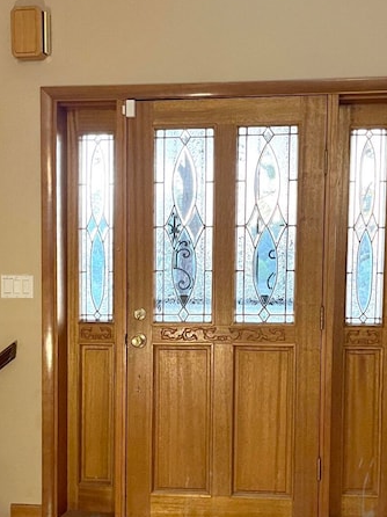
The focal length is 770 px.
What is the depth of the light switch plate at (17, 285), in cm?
380.3
